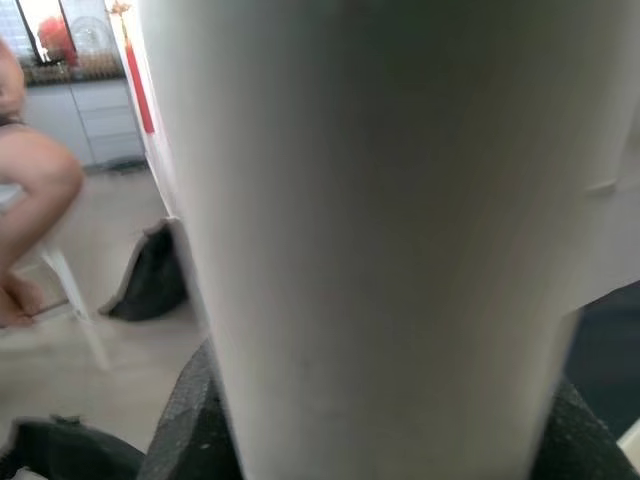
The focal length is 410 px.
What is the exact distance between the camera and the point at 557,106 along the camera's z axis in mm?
49

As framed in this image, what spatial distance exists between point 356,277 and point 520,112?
28 mm

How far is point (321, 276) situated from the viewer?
5.4 centimetres

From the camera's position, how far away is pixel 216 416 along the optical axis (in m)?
0.06

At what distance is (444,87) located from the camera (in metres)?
0.05

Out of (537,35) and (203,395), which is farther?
(203,395)

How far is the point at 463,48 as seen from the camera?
0.04 m

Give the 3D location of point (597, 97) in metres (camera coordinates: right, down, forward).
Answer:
(0.034, -0.017, 0.051)

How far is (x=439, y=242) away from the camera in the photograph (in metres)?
0.05

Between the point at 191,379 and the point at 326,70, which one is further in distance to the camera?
the point at 191,379

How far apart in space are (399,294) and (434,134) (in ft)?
0.07

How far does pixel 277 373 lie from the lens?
0.06m

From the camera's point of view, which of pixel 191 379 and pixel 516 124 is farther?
pixel 191 379

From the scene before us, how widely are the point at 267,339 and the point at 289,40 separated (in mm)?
40

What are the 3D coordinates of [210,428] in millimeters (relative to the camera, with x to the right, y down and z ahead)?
(-17, 29, 63)

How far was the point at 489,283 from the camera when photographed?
5.4cm

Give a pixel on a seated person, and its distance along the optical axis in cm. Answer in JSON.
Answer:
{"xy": [30, 191], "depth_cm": 97.2}

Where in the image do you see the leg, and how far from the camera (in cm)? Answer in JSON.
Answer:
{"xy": [369, 220], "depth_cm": 5.2}
